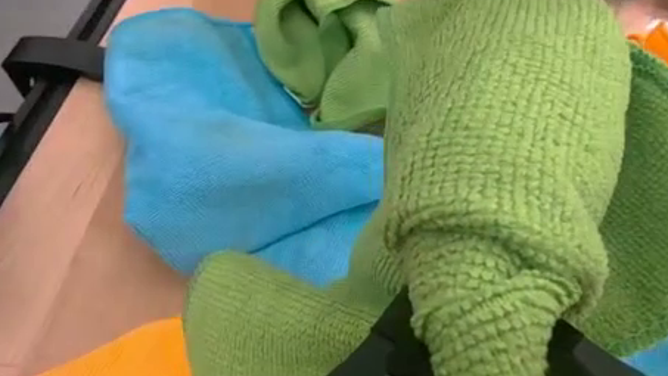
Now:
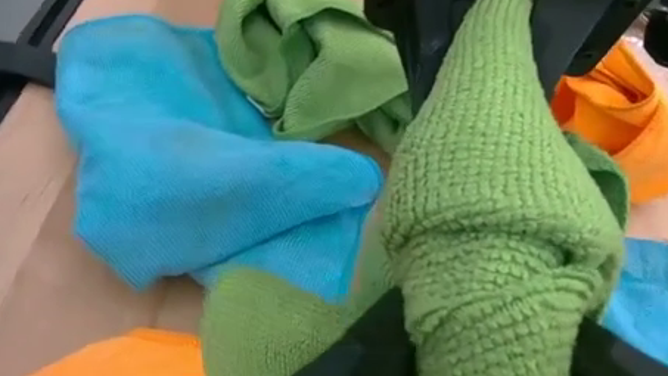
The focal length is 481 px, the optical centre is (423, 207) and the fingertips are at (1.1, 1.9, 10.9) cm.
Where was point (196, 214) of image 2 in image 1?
[237, 202]
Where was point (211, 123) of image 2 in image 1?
[250, 113]
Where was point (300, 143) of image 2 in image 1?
[336, 133]
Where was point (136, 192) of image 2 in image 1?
[180, 180]
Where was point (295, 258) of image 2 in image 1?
[333, 246]
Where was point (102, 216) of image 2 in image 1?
[149, 203]
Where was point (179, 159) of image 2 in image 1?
[220, 149]
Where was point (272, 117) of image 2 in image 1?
[308, 107]
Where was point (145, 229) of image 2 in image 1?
[189, 216]
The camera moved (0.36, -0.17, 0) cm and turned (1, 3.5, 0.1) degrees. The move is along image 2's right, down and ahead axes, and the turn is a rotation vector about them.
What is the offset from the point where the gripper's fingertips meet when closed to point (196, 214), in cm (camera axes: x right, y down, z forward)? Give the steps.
Match in image 1: (237, 202)
Lens distortion: small
With the camera's turn undone = (237, 202) rotated by (-1, -3.5, -0.1) degrees = (202, 211)
Shift in x = 202 − 196 = 6 px, too small to triangulate
Depth by eye ≈ 23.7 cm
Right of the camera = (x − centre x) × depth ÷ focal length = (196 − 423) × 23.7 ÷ 481 = -11.2 cm
Down from the camera = (y − centre y) × depth ÷ focal length = (214 − 207) × 23.7 ÷ 481 = 0.3 cm
Offset = (right, down, depth) − fingertips = (-11.2, 0.3, 23.7) − (1.1, 1.9, 10.9) = (-12.3, -1.6, 12.8) cm
Between the fingers? no
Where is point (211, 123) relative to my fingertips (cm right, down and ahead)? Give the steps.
Match in image 1: (250, 113)
Lens distortion: small
With the camera's turn undone = (250, 113) rotated by (-1, -3.5, -0.1) degrees = (217, 120)
Shift in x = 217 − 211 = 6 px, too small to triangulate
Depth by eye ≈ 29.5 cm
Right of the camera = (x − centre x) × depth ÷ focal length = (211 − 423) × 29.5 ÷ 481 = -13.0 cm
Down from the camera = (y − centre y) × depth ÷ focal length = (123 − 207) × 29.5 ÷ 481 = -5.2 cm
Offset = (right, down, depth) − fingertips = (-13.0, -5.2, 29.5) − (1.1, 1.9, 10.9) = (-14.1, -7.1, 18.6) cm
Between the fingers? no
